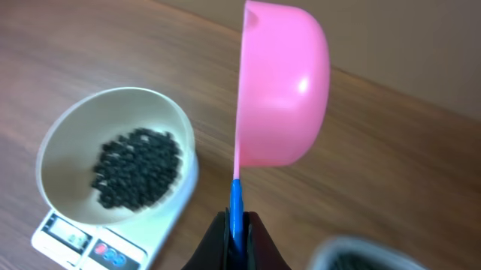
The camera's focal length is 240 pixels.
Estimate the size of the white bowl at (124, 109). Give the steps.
Real span ≈ 17.0 cm
Edges: (36, 177), (193, 134)
Span in the image = √((193 − 36)² + (177 − 134)²) = 163 px
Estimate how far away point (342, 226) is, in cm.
33.6
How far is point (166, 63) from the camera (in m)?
0.45
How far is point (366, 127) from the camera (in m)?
0.40
